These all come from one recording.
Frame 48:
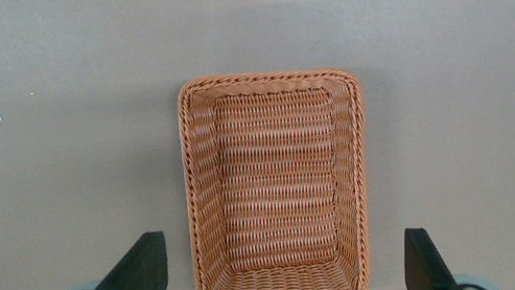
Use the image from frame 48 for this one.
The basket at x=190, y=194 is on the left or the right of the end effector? Left.
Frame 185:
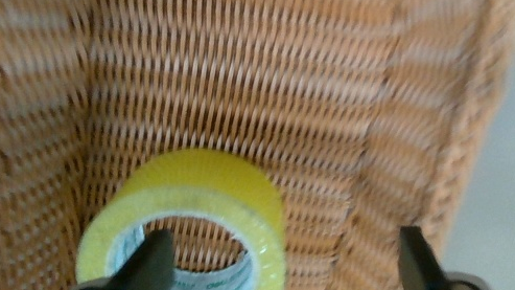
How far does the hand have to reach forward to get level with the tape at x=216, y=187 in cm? 4 cm.
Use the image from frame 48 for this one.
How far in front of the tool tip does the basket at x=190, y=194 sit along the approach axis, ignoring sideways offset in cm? 38 cm.
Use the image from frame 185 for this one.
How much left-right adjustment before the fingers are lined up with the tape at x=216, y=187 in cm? Left: 4 cm.
